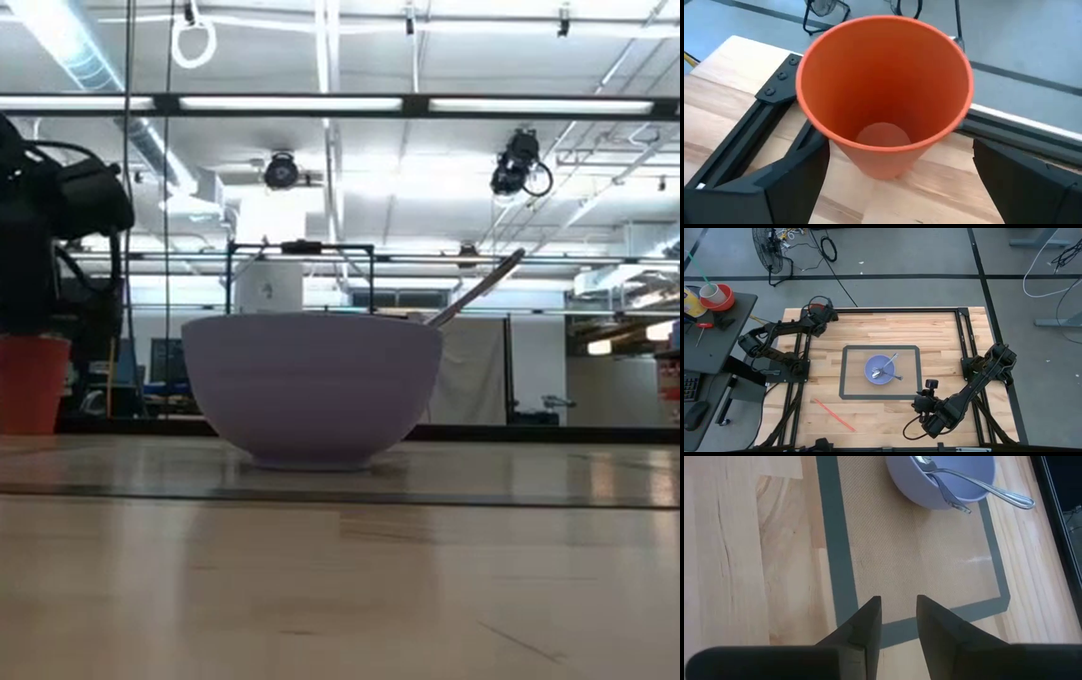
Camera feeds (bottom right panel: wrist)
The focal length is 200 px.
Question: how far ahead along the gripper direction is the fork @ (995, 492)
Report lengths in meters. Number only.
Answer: 0.153

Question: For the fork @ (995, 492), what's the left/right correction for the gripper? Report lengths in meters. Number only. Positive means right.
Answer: +0.121

